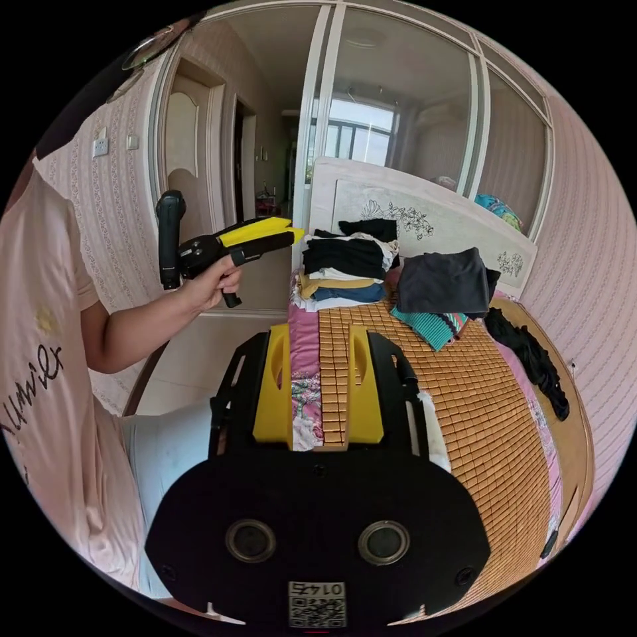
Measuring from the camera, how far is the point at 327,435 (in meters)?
0.350

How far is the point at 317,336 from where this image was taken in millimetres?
560

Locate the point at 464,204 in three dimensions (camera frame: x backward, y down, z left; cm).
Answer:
(-64.4, -59.6, -72.3)

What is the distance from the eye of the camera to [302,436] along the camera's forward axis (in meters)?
0.346

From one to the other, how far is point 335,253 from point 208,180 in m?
1.851

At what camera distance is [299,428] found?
0.361 m

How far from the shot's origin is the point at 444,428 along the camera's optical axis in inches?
14.48

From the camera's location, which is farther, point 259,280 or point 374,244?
point 259,280

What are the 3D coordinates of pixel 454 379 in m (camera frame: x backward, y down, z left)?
(-0.476, 0.170, -0.418)

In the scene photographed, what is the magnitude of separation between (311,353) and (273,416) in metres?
0.450

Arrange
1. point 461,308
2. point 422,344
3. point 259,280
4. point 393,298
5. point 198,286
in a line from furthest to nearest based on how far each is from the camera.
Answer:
1. point 259,280
2. point 393,298
3. point 422,344
4. point 461,308
5. point 198,286

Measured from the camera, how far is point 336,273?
586 mm

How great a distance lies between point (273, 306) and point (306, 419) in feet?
4.087

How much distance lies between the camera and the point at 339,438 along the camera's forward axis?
352mm

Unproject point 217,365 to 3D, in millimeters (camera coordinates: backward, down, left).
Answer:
(-1017, 251, 615)

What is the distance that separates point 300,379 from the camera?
1.483 feet

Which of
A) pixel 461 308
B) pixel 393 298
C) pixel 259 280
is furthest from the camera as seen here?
pixel 259 280

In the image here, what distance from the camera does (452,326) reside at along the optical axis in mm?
509

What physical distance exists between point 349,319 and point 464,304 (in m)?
0.372

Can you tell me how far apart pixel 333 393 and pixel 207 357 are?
97.1 centimetres

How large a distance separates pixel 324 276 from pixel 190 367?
38.72 inches

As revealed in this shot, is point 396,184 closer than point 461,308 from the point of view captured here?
No

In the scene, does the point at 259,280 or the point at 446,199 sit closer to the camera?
the point at 446,199
